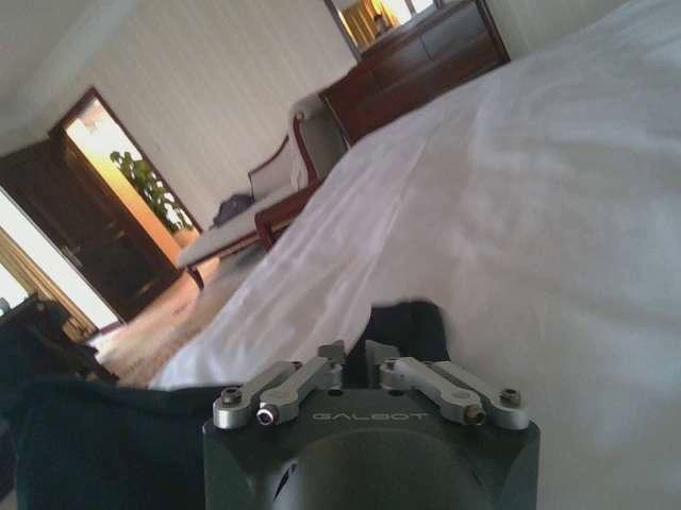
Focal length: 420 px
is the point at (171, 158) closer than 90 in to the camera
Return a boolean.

false

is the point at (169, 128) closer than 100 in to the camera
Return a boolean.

false

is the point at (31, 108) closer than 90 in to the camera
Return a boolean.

false

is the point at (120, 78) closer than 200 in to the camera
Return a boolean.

true

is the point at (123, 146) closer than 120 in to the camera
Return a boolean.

false

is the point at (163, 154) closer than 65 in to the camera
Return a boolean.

false

